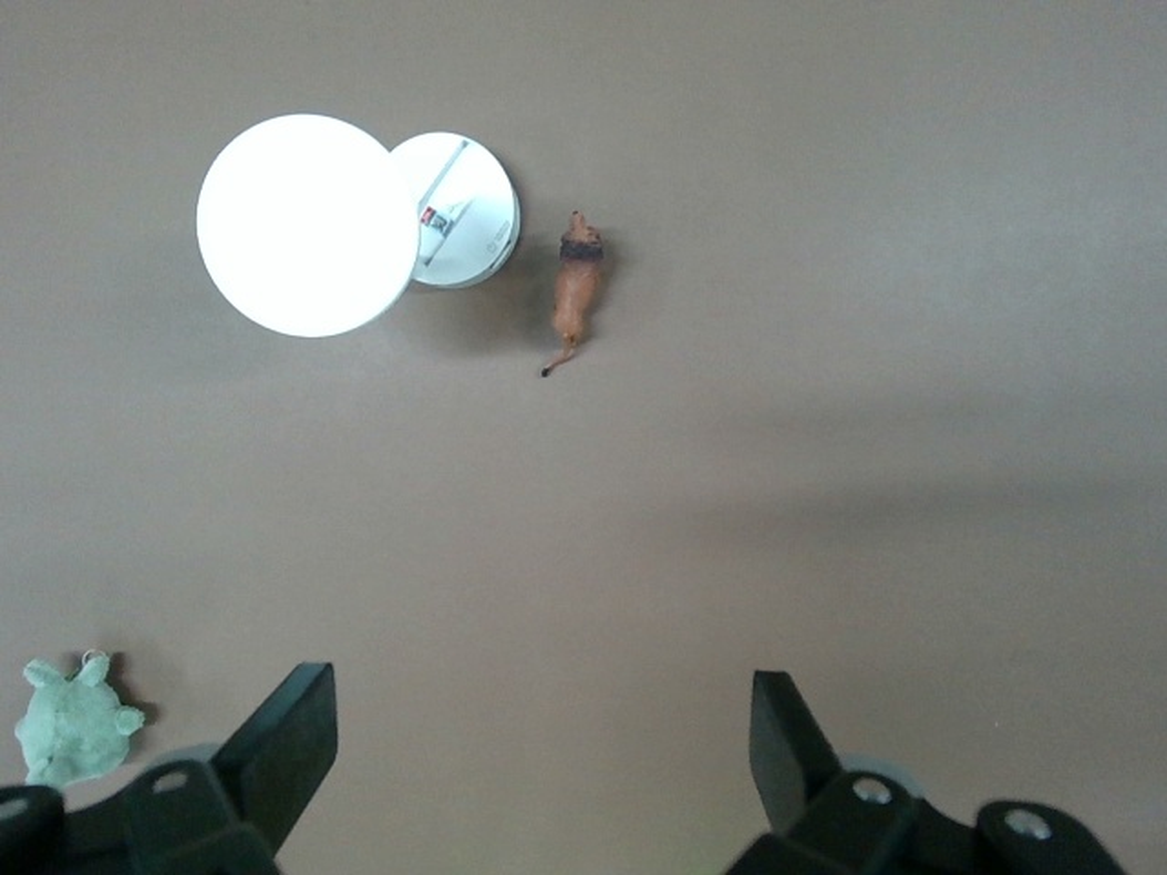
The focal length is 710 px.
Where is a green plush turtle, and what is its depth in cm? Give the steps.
Position in the image: (73, 720)
Edge pixels: (68, 673), (92, 780)
Span in pixels = sqrt((92 - 68)^2 + (780 - 673)^2) = 110 px
Actual span: about 9.8 cm
Depth = focal length * actual span / span in pixels = 710 * 9.8 / 110 = 63.3 cm
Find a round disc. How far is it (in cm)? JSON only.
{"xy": [301, 223], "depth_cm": 37.6}
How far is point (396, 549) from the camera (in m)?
0.629
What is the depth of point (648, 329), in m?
0.597
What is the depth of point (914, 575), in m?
0.620
